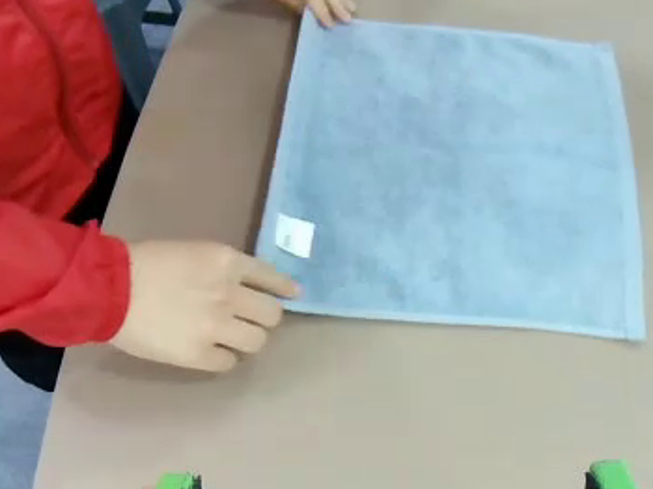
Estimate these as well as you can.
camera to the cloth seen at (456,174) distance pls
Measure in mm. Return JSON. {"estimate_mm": 609}
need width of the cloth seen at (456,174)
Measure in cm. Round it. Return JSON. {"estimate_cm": 34}
